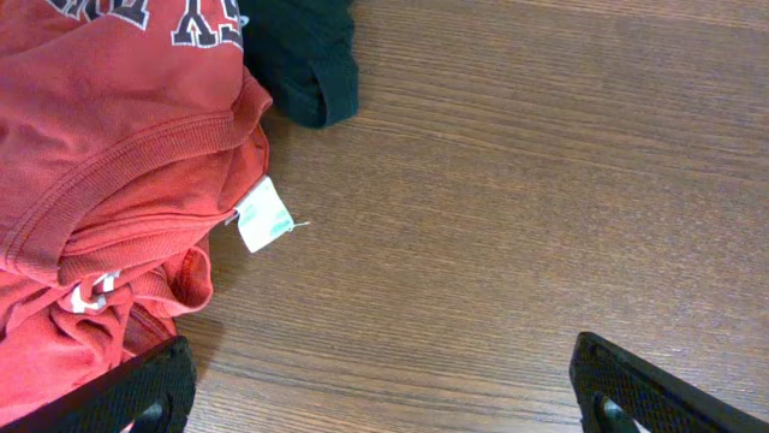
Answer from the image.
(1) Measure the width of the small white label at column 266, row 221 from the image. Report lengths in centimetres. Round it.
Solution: 3 cm
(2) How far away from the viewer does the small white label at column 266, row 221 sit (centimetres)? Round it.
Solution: 24 cm
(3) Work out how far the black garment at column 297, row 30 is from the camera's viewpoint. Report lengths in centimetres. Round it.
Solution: 23 cm
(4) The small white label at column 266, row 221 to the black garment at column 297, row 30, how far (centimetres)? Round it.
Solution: 12 cm
